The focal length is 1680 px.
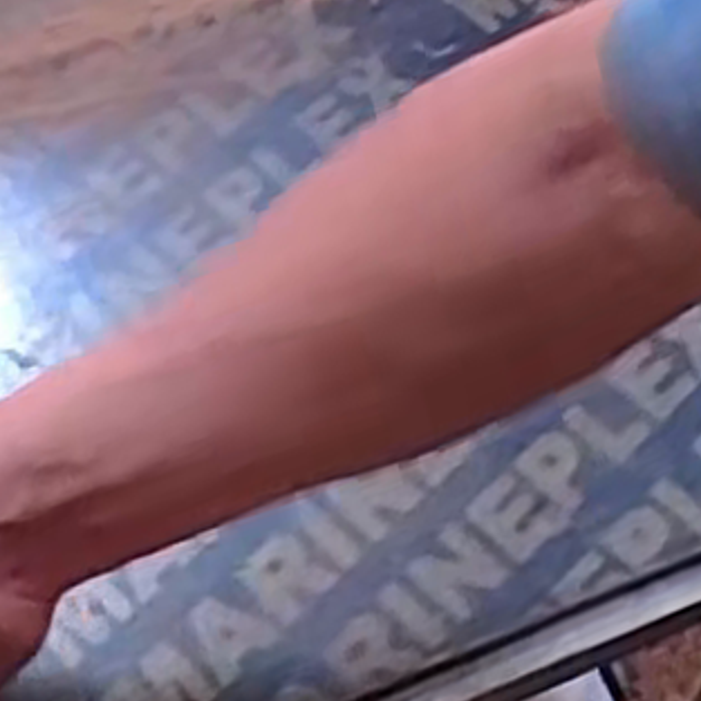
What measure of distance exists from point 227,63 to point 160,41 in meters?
0.03

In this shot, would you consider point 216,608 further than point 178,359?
Yes

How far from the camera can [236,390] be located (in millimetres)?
492

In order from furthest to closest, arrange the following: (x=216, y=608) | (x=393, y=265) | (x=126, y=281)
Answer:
1. (x=126, y=281)
2. (x=216, y=608)
3. (x=393, y=265)

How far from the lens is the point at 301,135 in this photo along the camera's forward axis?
74.3 centimetres

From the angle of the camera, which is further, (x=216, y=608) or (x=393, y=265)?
(x=216, y=608)

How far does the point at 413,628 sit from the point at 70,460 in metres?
0.19

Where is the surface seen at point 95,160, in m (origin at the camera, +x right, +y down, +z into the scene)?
(-0.112, -0.084, 0.743)

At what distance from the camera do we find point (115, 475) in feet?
1.68

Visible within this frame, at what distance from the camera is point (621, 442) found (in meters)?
0.68

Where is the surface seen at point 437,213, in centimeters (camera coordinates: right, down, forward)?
(2.4, -3.7, 45.4)

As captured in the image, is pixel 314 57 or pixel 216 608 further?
pixel 314 57

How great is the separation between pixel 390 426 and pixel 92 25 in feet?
1.17

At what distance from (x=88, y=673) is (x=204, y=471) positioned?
161 millimetres

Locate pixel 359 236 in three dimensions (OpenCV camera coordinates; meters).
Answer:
(0.003, -0.032, 0.469)

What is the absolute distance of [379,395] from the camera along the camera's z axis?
0.48 metres

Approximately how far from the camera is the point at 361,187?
0.47 metres

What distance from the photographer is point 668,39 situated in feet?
1.32

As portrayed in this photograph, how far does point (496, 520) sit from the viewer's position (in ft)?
2.17

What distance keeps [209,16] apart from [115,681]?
0.31m

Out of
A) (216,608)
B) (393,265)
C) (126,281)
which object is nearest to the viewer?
(393,265)

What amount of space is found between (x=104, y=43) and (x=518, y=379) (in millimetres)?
367

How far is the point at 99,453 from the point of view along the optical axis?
50.8 centimetres
